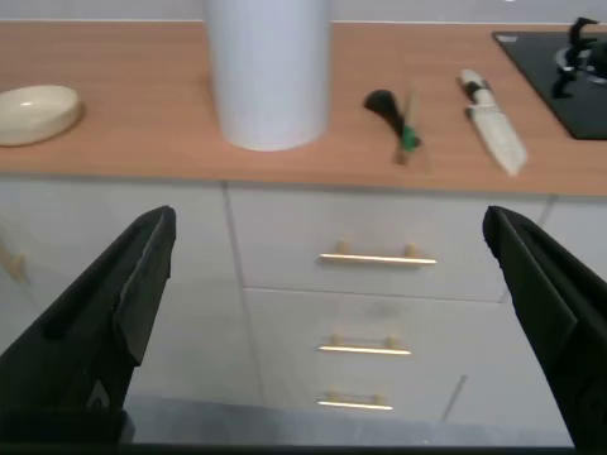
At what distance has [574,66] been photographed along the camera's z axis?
670 mm

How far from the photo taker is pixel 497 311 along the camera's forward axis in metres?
0.634

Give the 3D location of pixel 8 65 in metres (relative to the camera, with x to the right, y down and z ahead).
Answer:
(-0.505, -0.279, 0.698)

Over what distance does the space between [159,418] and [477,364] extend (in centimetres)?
76.6

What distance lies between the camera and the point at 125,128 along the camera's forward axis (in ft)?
1.724

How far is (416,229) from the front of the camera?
0.523 m

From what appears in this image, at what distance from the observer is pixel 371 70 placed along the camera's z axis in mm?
670

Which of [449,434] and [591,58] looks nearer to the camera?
[591,58]

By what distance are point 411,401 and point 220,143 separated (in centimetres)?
69.4

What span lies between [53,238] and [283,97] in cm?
41.7

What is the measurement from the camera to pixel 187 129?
1.701 ft

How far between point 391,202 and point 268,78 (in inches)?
7.84

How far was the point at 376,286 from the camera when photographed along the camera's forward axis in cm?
61.4

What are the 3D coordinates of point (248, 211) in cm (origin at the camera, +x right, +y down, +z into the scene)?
(-7.0, -2.0, 52.8)

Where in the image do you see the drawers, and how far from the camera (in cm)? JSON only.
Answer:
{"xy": [380, 258], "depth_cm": 55.2}

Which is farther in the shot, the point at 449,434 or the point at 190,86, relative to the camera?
the point at 449,434

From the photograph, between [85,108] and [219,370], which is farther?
[219,370]

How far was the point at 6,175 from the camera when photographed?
1.724 ft
